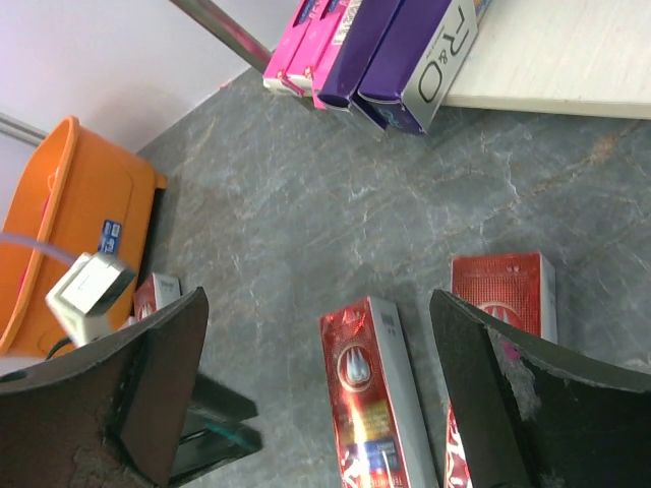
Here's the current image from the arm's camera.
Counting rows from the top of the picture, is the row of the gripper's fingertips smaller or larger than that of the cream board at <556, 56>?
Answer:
Larger
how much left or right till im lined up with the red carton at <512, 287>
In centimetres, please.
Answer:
Right: 11.7 centimetres
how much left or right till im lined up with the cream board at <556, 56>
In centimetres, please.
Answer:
Right: 14.7 centimetres
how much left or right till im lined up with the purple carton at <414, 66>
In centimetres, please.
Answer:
Right: 6.1 centimetres
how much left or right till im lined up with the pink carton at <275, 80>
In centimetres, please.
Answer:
Left: 4.4 centimetres
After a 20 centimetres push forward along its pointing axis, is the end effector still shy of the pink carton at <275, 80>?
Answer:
Yes
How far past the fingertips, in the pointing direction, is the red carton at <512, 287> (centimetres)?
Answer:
5.5 centimetres
